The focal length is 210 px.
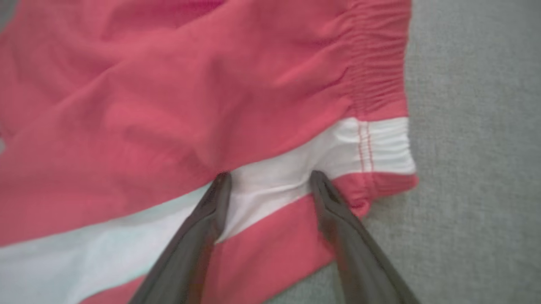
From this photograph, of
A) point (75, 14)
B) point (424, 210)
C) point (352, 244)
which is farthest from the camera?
point (75, 14)

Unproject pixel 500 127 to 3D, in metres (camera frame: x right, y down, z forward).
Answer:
(0.122, -0.018, 0.103)

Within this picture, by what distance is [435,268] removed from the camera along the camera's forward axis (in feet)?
0.27

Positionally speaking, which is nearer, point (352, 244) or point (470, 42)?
point (352, 244)

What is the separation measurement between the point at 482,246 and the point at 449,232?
0.049 feet

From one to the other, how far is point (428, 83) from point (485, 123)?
0.118 feet

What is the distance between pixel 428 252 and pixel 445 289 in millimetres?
15

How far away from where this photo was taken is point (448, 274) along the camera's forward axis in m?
0.08

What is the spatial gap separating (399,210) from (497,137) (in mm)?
71

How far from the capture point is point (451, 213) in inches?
3.54

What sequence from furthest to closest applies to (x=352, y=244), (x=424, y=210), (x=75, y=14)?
1. (x=75, y=14)
2. (x=424, y=210)
3. (x=352, y=244)

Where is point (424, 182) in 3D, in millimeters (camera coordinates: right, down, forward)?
(72, 10, 96)

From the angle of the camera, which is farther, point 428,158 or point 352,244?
point 428,158

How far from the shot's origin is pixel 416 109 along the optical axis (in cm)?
11.0

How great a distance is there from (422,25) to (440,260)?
14.7 centimetres

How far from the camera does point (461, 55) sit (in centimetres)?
12.4

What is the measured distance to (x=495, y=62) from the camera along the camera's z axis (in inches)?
4.74

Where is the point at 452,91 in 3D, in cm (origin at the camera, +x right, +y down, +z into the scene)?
(10.3, -4.0, 11.3)

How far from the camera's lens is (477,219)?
0.290 ft

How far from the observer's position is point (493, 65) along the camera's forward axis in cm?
11.9

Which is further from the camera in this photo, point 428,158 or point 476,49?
point 476,49

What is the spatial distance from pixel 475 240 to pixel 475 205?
0.052 ft

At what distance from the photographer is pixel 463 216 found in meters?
0.09
